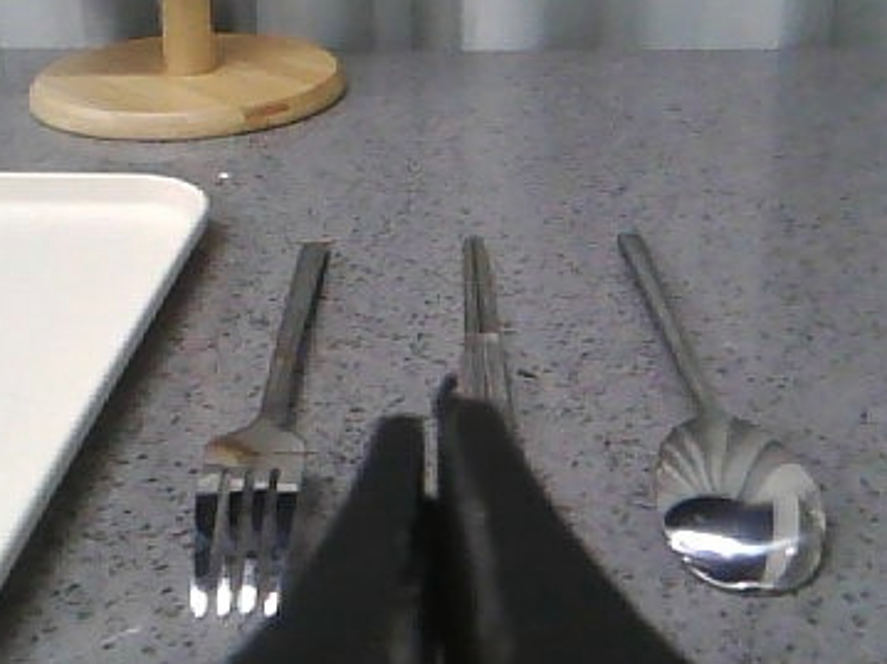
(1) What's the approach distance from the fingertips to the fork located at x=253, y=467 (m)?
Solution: About 0.133 m.
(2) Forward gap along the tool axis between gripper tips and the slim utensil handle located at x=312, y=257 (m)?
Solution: About 0.276 m.
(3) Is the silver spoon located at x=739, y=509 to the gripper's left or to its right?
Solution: Right.
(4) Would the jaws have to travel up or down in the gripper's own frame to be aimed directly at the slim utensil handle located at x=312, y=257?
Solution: Down.
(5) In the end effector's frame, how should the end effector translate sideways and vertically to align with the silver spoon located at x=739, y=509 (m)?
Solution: 0.067 m to the right / 0.095 m down.
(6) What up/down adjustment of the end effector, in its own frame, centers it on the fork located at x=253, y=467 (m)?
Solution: 0.088 m down.
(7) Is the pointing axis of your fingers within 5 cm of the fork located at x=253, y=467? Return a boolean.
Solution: False
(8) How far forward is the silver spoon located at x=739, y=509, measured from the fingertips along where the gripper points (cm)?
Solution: About 12.8 cm.
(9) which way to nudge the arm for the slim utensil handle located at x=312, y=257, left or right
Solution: Left.
